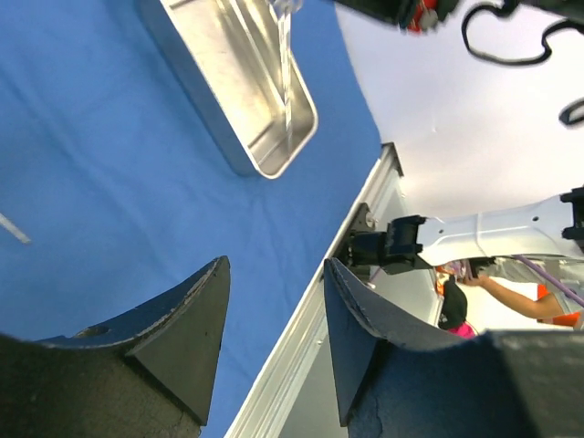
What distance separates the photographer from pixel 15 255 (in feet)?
0.843

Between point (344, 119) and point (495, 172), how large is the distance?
363 millimetres

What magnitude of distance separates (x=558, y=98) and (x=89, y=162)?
73.7cm

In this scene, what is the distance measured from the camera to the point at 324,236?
587 millimetres

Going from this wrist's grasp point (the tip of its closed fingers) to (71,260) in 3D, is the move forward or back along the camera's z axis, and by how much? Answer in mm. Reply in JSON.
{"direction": "forward", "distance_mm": 137}

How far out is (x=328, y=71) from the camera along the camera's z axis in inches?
24.34

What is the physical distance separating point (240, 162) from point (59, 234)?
0.653 ft

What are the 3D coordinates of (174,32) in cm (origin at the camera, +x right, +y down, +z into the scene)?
(-10.7, -17.6, 32.8)

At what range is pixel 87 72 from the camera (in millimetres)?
300

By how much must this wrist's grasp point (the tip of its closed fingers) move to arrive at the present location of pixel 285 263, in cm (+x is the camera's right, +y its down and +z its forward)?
(-0.2, 3.9, 35.4)

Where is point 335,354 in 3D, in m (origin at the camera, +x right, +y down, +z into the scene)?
(0.015, 0.042, 0.115)

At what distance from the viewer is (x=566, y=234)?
39.7 cm

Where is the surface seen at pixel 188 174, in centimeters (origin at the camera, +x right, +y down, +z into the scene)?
(-10.8, -5.1, 37.9)

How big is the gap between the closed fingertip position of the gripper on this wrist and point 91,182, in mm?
228

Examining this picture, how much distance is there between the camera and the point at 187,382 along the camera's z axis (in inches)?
3.53

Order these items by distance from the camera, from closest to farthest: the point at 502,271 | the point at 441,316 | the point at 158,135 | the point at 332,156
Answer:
1. the point at 158,135
2. the point at 332,156
3. the point at 441,316
4. the point at 502,271

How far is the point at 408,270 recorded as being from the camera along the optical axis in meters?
0.569

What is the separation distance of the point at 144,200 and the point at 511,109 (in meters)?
0.675

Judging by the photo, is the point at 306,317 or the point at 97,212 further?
the point at 306,317

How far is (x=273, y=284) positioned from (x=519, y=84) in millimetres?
568

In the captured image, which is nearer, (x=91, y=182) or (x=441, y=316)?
(x=91, y=182)

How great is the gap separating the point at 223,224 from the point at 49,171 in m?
0.182

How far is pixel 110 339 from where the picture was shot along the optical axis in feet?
0.216

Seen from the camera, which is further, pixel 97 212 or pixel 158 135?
pixel 158 135

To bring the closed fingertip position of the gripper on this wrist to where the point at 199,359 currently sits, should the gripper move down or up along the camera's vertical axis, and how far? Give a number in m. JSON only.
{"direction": "down", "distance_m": 0.021}

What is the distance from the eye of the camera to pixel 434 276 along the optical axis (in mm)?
1073

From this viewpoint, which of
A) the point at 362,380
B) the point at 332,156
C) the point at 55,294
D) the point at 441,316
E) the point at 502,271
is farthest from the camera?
the point at 502,271
